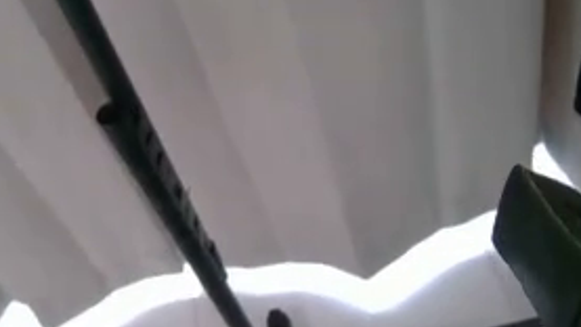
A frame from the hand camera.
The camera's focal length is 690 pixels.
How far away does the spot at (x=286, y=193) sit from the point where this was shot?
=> 1077 millimeters
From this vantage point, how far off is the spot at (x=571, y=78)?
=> 1040 millimeters
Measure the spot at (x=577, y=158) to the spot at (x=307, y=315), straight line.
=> 499 millimeters
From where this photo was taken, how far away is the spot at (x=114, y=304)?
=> 1221 millimeters
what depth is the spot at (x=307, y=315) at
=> 1159 millimeters
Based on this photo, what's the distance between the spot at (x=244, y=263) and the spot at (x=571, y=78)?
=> 582 millimeters
